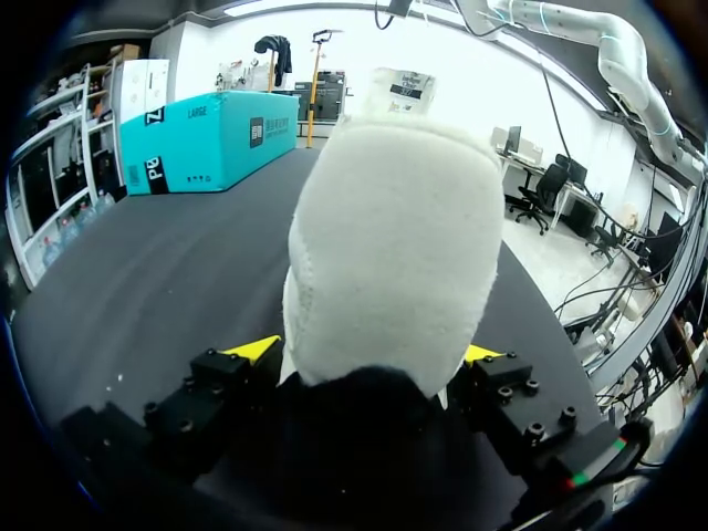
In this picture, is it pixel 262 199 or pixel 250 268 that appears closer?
pixel 250 268

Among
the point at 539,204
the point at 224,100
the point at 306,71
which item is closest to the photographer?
the point at 224,100

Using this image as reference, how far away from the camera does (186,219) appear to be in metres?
0.228

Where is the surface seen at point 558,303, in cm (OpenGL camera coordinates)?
(153.2, -36.0, -131.8)

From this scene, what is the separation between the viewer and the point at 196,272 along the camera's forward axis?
0.160 meters

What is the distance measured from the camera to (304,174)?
39.9cm

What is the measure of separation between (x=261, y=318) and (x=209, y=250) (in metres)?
0.103

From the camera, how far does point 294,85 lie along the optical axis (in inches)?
82.06

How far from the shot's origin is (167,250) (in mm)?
175

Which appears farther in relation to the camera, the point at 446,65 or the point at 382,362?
the point at 446,65

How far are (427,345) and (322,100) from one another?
9.249 feet

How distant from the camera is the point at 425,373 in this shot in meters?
0.064

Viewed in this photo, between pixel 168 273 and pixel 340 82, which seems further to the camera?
pixel 340 82

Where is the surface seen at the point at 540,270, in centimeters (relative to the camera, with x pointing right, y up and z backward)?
(163.4, -11.7, -168.1)

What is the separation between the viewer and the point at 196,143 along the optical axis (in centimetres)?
24.9

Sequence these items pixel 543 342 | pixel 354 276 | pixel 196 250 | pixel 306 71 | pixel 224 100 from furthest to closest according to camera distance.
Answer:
pixel 306 71 > pixel 224 100 > pixel 196 250 > pixel 543 342 > pixel 354 276

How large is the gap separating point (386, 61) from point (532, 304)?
3.120 m

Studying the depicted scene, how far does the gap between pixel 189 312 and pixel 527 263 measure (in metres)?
2.288

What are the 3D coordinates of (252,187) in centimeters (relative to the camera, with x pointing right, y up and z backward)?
(-17.0, 10.9, -32.3)

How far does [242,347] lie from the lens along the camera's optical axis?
0.087 metres

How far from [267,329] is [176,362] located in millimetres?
66

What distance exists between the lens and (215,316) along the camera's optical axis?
0.131m

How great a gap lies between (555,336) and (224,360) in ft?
0.786
